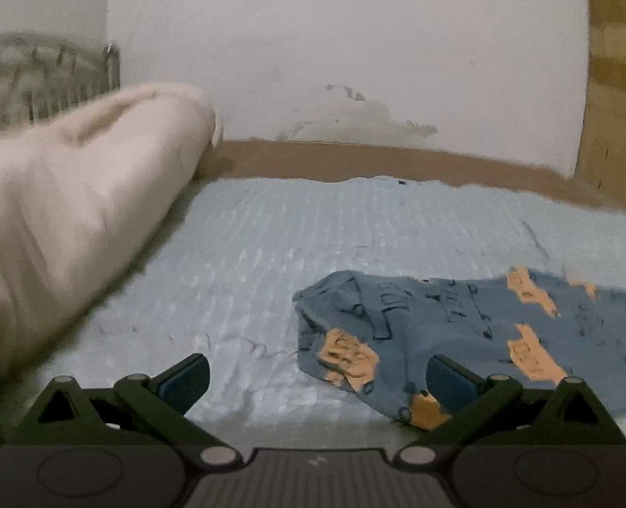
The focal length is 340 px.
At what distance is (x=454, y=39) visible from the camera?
3.740ft

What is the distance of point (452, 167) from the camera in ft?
3.525

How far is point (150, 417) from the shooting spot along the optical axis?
0.228 feet

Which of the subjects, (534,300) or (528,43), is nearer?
(534,300)

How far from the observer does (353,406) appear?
0.649ft

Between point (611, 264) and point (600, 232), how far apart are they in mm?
136

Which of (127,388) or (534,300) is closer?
(127,388)

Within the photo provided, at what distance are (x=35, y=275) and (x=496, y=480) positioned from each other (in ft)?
1.152

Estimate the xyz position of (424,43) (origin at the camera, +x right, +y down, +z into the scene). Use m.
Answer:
(0.458, -0.894, 1.176)

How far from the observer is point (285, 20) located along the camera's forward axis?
3.977 ft

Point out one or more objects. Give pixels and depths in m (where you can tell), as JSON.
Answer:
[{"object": "metal headboard", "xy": [32, 82]}, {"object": "stained white wall", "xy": [338, 72], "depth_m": 1.302}, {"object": "rolled cream blanket", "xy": [54, 233], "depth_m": 0.267}, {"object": "pale blue bedspread", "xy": [270, 242], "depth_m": 0.438}]

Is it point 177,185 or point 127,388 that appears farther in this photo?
point 177,185

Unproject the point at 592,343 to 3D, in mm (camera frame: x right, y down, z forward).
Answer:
(262, 79, 230)

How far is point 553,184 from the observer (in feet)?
3.300

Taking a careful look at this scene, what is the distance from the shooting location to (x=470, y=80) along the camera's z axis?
1.211m

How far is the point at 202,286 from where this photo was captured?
34.9 centimetres

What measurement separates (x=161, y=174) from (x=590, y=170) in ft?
5.402

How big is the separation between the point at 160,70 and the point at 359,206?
4.698 feet
